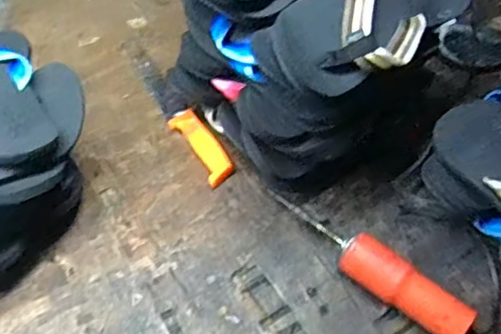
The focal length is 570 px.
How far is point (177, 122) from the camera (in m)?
0.73
